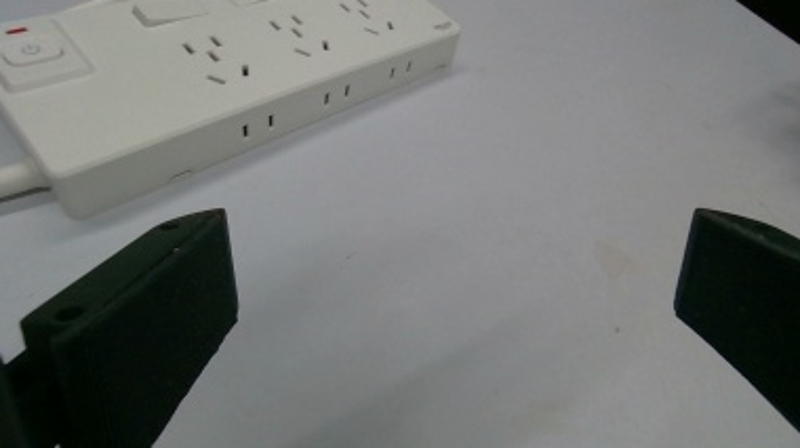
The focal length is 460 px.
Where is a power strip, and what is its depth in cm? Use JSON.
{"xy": [205, 68], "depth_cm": 19.6}
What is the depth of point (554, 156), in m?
0.26
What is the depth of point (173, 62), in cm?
19.4
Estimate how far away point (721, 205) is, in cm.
27.4
